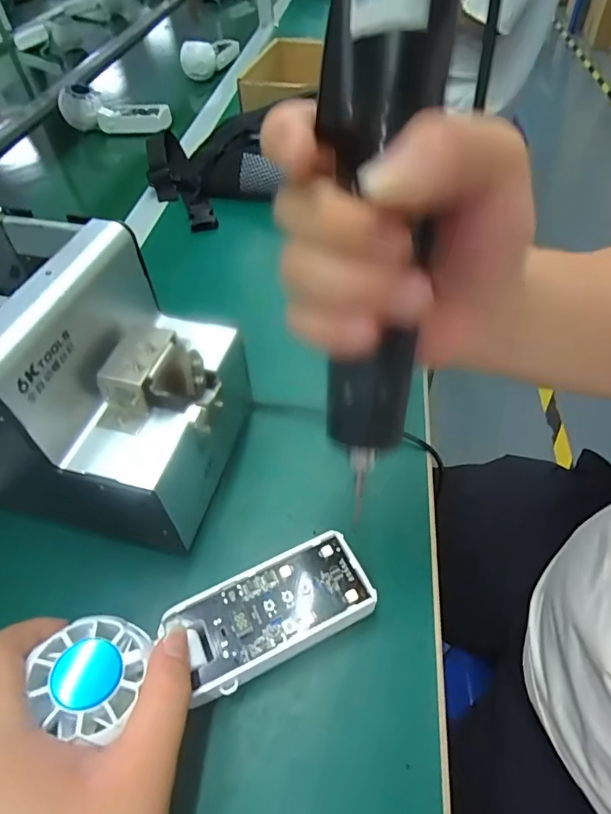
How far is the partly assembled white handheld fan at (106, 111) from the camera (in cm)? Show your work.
Opposite edges: (57, 100), (170, 127)
Physical span ≈ 17.8 cm
Apparent span = sqrt((170 - 57)^2 + (127 - 100)^2) = 116 px
Focal length ≈ 480 px
Distance from the camera = focal length * physical span / apparent span = 480 * 17.8 / 116 = 73.7 cm
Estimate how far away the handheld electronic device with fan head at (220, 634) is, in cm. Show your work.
Opposite edges: (28, 707), (366, 573)
Physical span ≈ 17.9 cm
Apparent span = sqrt((366 - 28)^2 + (707 - 573)^2) = 364 px
Distance from the camera = focal length * physical span / apparent span = 480 * 17.9 / 364 = 23.6 cm
